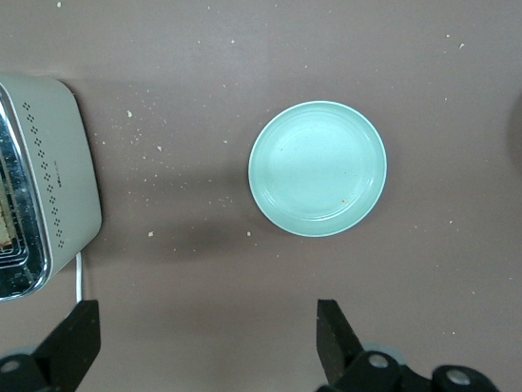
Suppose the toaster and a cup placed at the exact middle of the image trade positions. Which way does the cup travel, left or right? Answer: left
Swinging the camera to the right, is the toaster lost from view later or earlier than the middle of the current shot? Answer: earlier
